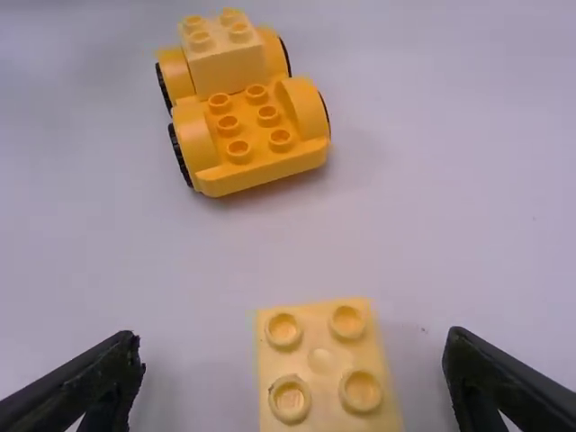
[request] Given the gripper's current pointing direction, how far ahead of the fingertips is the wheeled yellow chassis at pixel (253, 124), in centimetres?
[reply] Approx. 7.5 centimetres.
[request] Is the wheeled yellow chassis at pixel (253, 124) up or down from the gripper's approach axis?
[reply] Up.
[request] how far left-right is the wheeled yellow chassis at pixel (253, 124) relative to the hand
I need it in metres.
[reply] 0.016 metres left.
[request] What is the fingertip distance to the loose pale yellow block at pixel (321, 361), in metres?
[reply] Approx. 0.010 metres.
